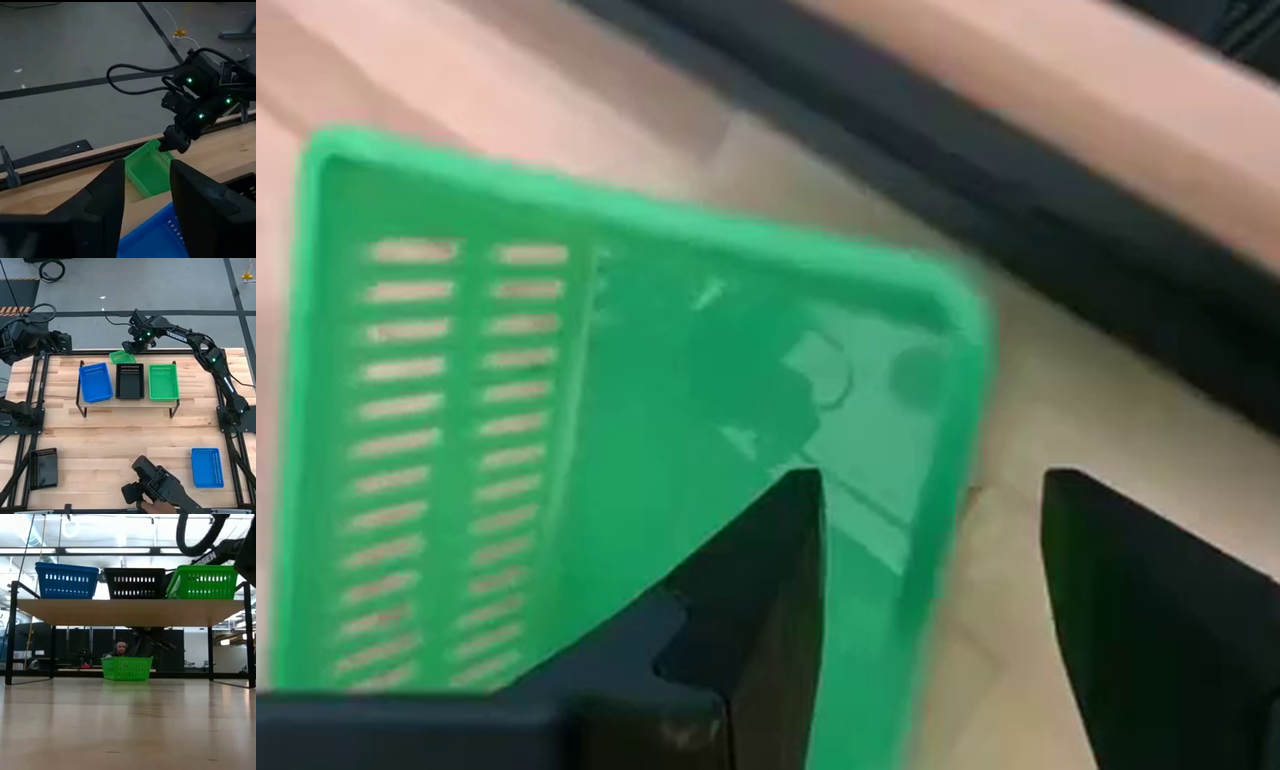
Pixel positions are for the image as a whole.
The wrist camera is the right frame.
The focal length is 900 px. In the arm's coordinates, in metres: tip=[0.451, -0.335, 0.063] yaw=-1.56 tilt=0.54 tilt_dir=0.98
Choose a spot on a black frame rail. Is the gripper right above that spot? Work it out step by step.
Black frame rail: at (895, 149)
Spot straight below the gripper: (1065, 435)
Gap right in the image: about -0.026 m
Gap up in the image: about 0.050 m
Image right, in the arm's axes = (cos(yaw), sin(yaw)) = (cos(-1.56), sin(-1.56)) = (0.011, -1.000)
Image up, in the arm's axes = (-sin(yaw), cos(yaw)) = (1.000, 0.011)
Move = gap right * image right + gap up * image up = -0.026 * (0.011, -1.000) + 0.050 * (1.000, 0.011) = (0.050, 0.027) m
New position = tip + move = (0.451, -0.335) + (0.050, 0.027) = (0.501, -0.308) m
Length of the move = sqrt(0.050^2 + 0.027^2) = 0.057 m
Lined up (within 0.02 m)? 0.057 >= 0.02, so no
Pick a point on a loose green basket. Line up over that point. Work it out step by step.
Loose green basket: at (593, 443)
Spot straight below the gripper: (1065, 435)
Gap right in the image: about -0.101 m
Gap up in the image: about -0.008 m
Image right, in the arm's axes = (cos(yaw), sin(yaw)) = (cos(-1.56), sin(-1.56)) = (0.011, -1.000)
Image up, in the arm's axes = (-sin(yaw), cos(yaw)) = (1.000, 0.011)
Move = gap right * image right + gap up * image up = -0.101 * (0.011, -1.000) + (-0.008) * (1.000, 0.011) = (-0.009, 0.101) m
New position = tip + move = (0.451, -0.335) + (-0.009, 0.101) = (0.442, -0.234) m
Length of the move = sqrt((-0.009)^2 + 0.101^2) = 0.101 m
Lined up to begin with (within 0.02 m)? 0.101 >= 0.02, so no
